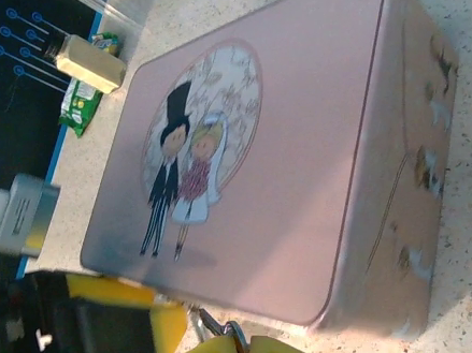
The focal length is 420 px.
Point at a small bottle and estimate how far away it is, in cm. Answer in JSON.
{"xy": [81, 60], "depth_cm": 56.5}
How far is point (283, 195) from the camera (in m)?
0.186
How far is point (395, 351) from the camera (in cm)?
22.1
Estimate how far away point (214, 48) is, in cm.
27.0
